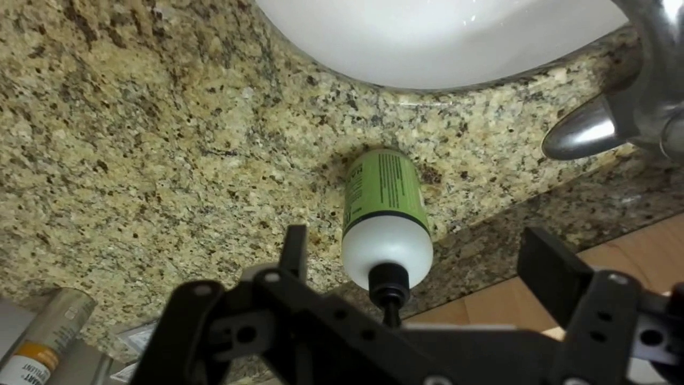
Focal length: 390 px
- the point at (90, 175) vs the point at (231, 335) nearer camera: The point at (231, 335)
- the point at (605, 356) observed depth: 7.7 centimetres
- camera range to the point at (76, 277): 49.4 centimetres
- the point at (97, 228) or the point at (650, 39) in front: The point at (650, 39)
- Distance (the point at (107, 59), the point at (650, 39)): 38.5 centimetres
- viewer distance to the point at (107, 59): 32.6 centimetres
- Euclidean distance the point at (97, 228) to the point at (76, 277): 10.3 centimetres
